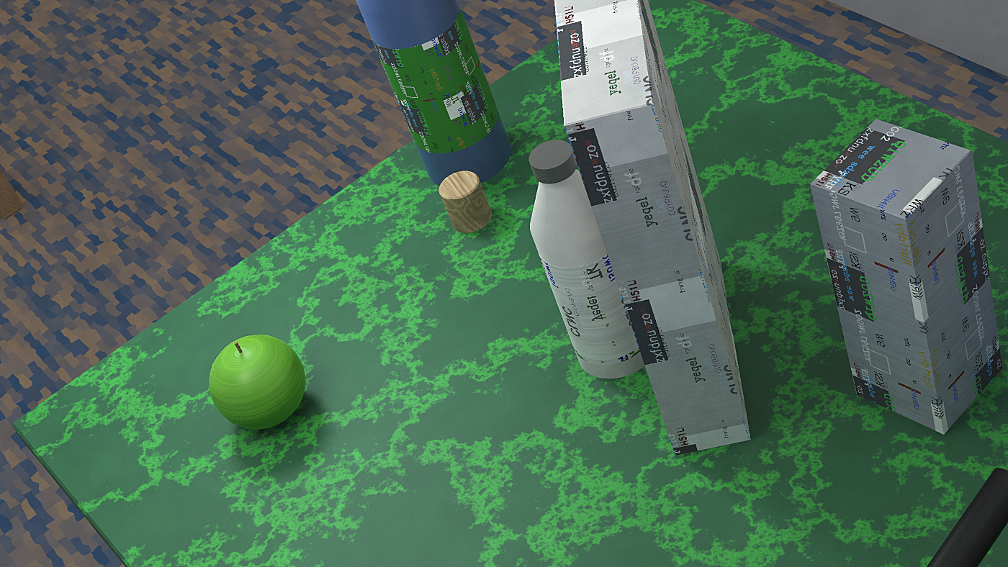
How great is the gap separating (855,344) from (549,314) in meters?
0.273

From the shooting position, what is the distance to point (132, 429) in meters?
1.380

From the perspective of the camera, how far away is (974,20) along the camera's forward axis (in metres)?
2.717

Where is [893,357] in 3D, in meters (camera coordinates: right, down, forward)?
(0.252, 0.048, 1.128)

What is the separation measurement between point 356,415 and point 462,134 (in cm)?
26.7

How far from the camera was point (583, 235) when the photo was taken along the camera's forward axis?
118.1cm

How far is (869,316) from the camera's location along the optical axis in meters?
1.117

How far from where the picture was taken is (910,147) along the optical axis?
106.3 cm

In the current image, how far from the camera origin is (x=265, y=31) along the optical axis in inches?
136.88

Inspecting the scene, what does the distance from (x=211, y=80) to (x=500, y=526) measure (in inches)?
92.29

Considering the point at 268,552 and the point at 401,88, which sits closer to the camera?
the point at 268,552

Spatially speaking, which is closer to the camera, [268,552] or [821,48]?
[268,552]

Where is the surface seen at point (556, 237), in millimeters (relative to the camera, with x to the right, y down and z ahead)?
(36, -31, 1184)

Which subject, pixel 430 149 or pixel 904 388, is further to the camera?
pixel 430 149

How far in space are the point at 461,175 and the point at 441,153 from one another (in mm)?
40

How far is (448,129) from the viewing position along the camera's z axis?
1.439 m

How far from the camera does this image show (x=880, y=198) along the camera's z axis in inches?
40.87
